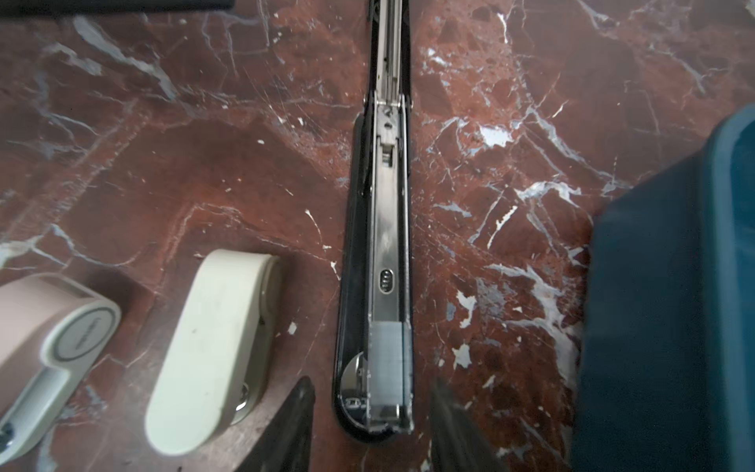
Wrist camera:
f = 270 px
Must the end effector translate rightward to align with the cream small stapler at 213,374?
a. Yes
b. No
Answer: b
